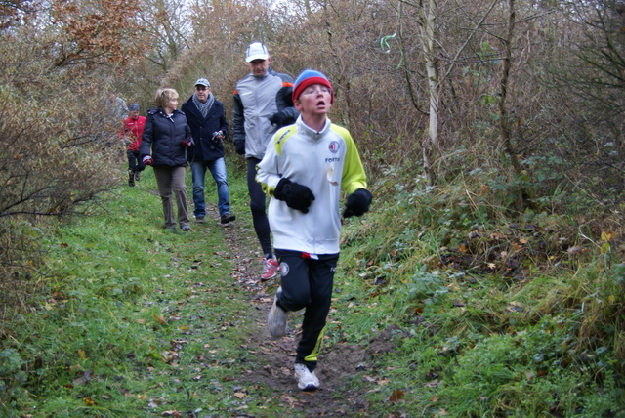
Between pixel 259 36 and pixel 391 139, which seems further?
pixel 259 36

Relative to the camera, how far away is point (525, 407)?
3.73 meters

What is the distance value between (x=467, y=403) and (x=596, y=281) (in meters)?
1.37

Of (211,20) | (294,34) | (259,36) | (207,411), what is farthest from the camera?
(211,20)

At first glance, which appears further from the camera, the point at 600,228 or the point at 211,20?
the point at 211,20

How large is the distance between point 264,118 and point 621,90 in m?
4.21

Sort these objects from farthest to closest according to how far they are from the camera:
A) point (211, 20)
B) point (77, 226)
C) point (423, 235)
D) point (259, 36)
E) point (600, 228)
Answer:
1. point (211, 20)
2. point (259, 36)
3. point (77, 226)
4. point (423, 235)
5. point (600, 228)

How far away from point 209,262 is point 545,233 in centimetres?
453

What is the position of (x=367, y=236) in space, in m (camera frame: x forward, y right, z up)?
(7.97, 0.72, -0.36)

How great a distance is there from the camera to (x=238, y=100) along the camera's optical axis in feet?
25.9

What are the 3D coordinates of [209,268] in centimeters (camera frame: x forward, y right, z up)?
(819, -138, -79)

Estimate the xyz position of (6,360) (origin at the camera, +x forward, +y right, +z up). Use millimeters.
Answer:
(4191, -2101, -1042)

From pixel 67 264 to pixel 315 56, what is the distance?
25.2 feet

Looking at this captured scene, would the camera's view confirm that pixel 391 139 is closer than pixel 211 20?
Yes

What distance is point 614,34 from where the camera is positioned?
14.8 ft

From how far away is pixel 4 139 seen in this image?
4602 mm

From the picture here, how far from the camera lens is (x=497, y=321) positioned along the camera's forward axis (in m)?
4.85

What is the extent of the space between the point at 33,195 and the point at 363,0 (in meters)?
8.45

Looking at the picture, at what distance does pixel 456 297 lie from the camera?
5422mm

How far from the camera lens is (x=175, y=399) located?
4406 millimetres

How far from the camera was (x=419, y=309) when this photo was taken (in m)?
5.57

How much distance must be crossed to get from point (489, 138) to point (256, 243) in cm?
395

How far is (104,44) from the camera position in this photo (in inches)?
470
